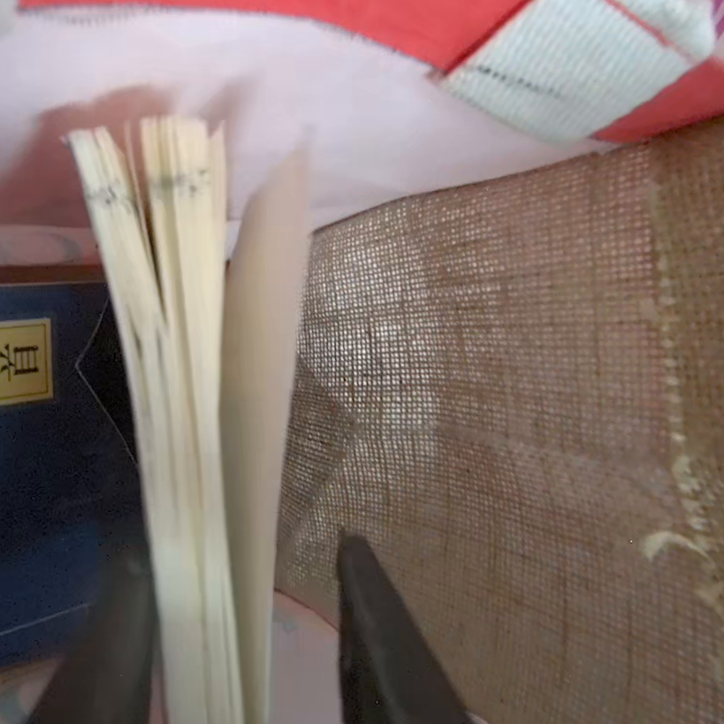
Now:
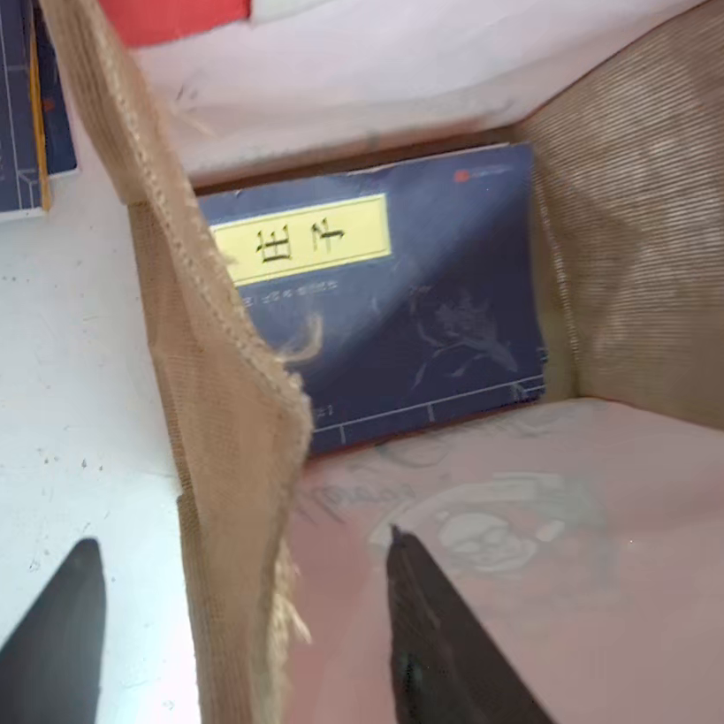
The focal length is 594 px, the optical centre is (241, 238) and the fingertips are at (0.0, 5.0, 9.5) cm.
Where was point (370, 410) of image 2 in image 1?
out of view
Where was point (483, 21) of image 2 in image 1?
[212, 146]
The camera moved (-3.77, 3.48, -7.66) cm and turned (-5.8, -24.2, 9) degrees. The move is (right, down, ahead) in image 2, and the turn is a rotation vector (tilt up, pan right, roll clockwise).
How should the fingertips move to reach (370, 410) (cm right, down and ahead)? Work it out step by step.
Match in image 1: out of view, so can't triangulate
Depth by eye ≈ 32.7 cm
Right of the camera ≈ 7.1 cm
Down from the camera ≈ 8.9 cm
Offset = (right, down, depth) - fingertips = (7.1, 8.9, 32.7) - (0.0, 5.0, 9.5) = (7.1, 3.9, 23.2) cm
Would the fingertips close on that exact spot? no
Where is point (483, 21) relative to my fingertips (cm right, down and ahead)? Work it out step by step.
Match in image 1: (212, 146)
Lens distortion: small, but non-square pixels can throw off triangulation
Depth by eye ≈ 20.1 cm
Right of the camera ≈ 8.2 cm
Down from the camera ≈ -6.9 cm
Offset = (right, down, depth) - fingertips = (8.2, -6.9, 20.1) - (0.0, 5.0, 9.5) = (8.2, -11.9, 10.6) cm
Would the fingertips close on that exact spot? no
